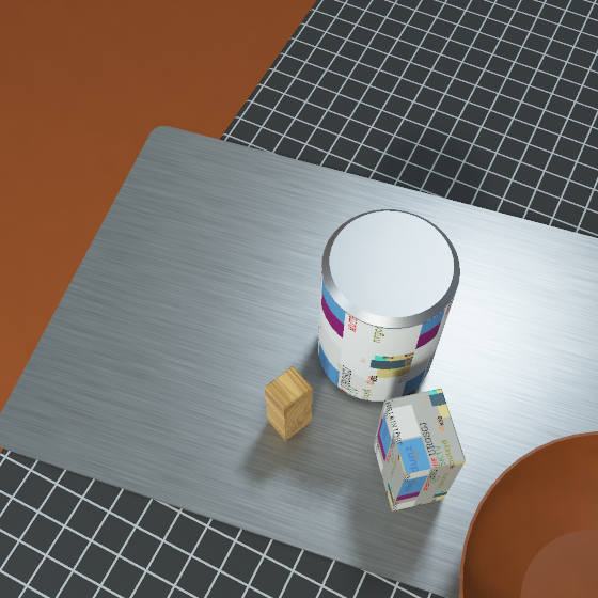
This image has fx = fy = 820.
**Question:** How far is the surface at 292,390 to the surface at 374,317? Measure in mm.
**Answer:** 71

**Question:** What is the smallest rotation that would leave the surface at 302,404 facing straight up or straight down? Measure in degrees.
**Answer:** 90

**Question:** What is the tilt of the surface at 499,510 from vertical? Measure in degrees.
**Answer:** 37

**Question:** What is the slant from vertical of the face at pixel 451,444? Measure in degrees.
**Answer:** 90

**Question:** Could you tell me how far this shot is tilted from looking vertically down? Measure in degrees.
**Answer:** 29

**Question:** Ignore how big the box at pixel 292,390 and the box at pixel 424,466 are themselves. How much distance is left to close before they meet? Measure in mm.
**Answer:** 41

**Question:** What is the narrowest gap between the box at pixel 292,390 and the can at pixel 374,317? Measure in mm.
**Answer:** 26

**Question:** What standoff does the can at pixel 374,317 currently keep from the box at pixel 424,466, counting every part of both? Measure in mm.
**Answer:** 25

